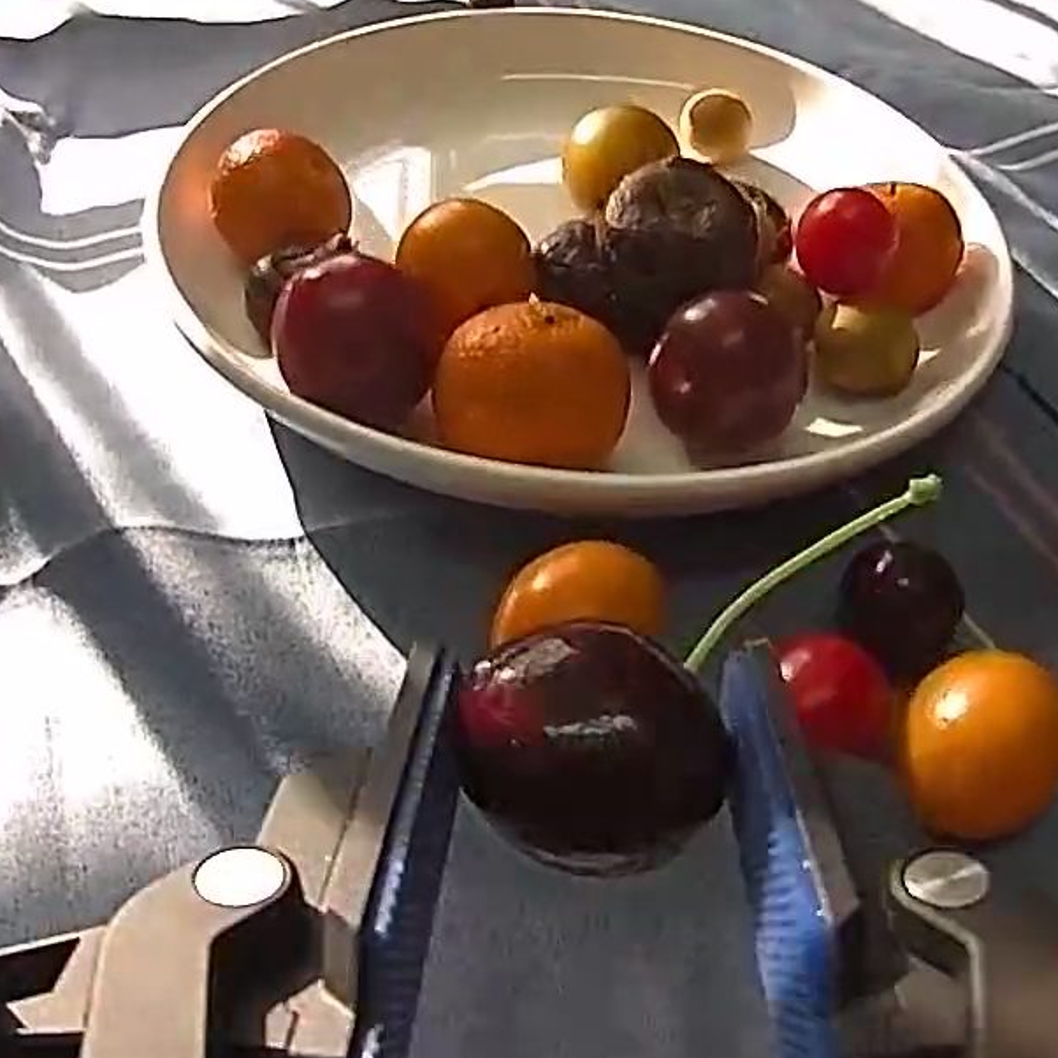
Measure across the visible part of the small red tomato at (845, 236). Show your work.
True span: about 3.0 cm
Edges: (845, 188), (845, 299)
Apparent span = 299 - 188 = 111 px
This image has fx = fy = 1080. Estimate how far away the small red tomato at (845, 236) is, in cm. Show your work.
Depth = focal length * true span / apparent span = 1080 * 3.0 / 111 = 29.2 cm
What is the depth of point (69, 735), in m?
0.200
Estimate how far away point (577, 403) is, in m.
0.240
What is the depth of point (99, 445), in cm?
24.4
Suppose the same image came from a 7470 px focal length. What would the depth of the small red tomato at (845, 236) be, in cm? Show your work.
Depth = focal length * true span / apparent span = 7470 * 3.0 / 111 = 201.9 cm
